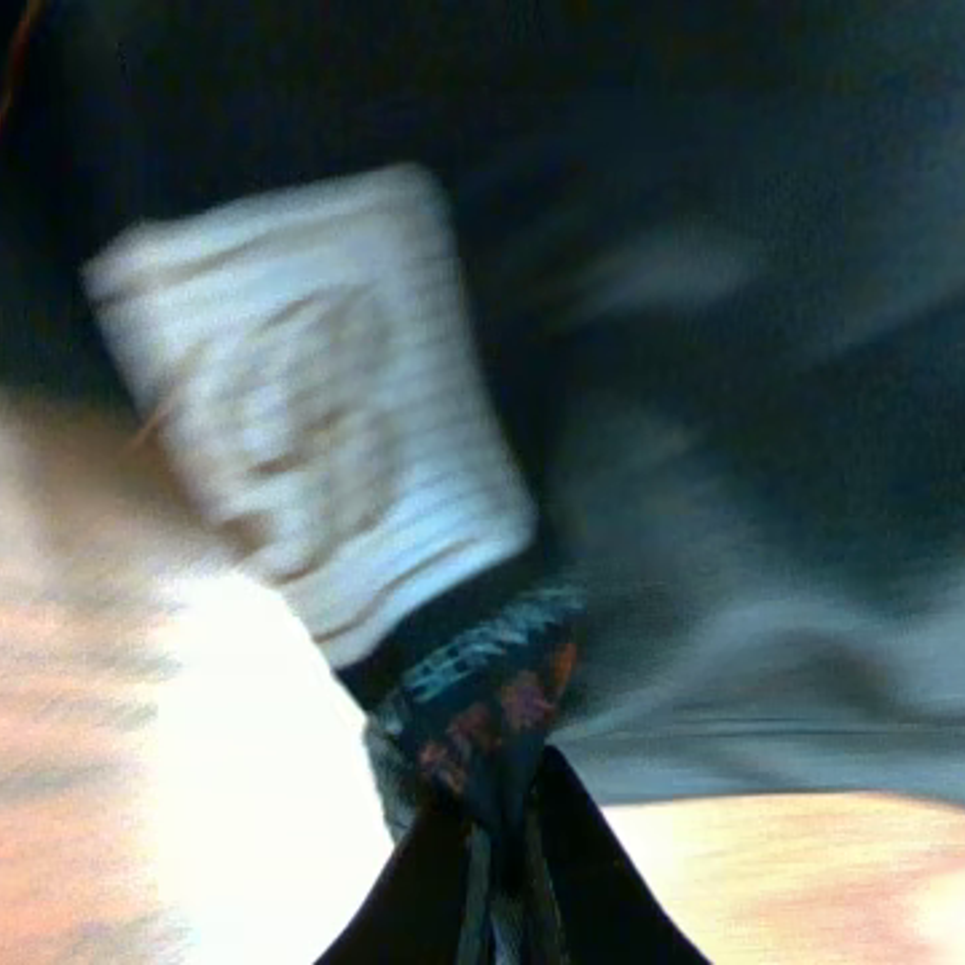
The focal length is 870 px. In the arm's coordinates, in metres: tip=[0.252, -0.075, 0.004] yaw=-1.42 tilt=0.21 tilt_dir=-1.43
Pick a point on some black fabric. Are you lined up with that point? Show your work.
Black fabric: pixel (910, 255)
Spot straight below the gripper: (471, 688)
Error right in the picture ≈ 0.050 m
Error up in the picture ≈ 0.053 m
Picture right, in the arm's axes = (cos(yaw), sin(yaw)) = (cos(-1.42), sin(-1.42)) = (0.150, -0.989)
Picture up, in the arm's axes = (-sin(yaw), cos(yaw)) = (0.989, 0.150)
Move = error right × picture right + error up × picture up = 0.050 × (0.150, -0.989) + 0.053 × (0.989, 0.150) = (0.060, -0.042) m
Goal = tip + move = (0.252, -0.075) + (0.060, -0.042) = (0.312, -0.117) m
Distance to move = √(0.060² + (-0.042)²) = 0.073 m
Lined up (within 0.02 m)? 0.073 ≥ 0.02, so no
